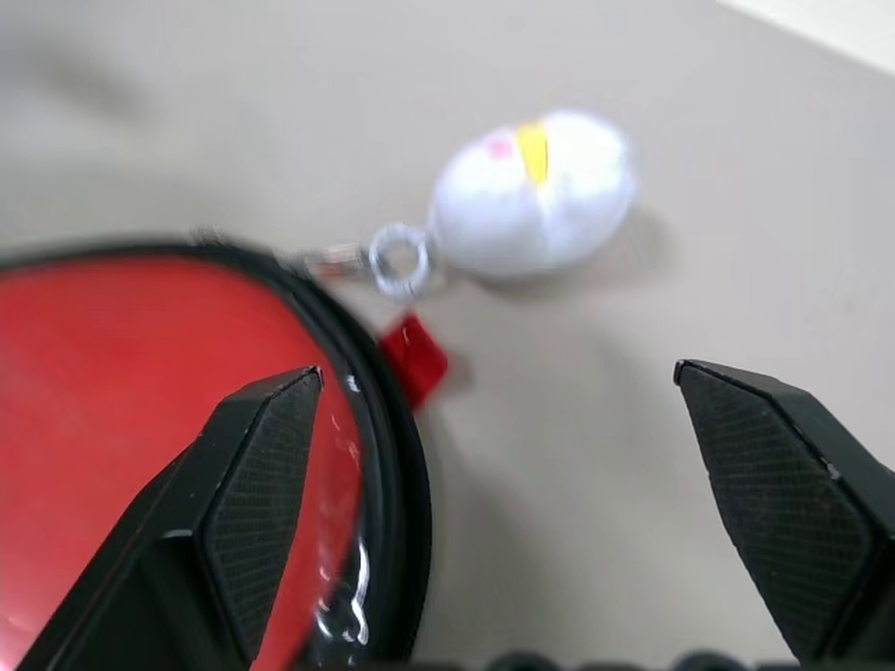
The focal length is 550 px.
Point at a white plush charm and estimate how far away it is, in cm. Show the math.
Location: (529, 199)
Endpoints: (430, 229), (630, 167)
Size in the image = √((630 − 430)² + (229 − 167)²) = 209 px
Actual size ≈ 6.4 cm
Depth = focal length × actual size ÷ size in the image = 550 × 6.4 ÷ 209 = 16.8 cm
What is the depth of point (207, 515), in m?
0.06
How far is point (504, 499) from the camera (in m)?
0.14
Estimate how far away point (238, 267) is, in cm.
16.8
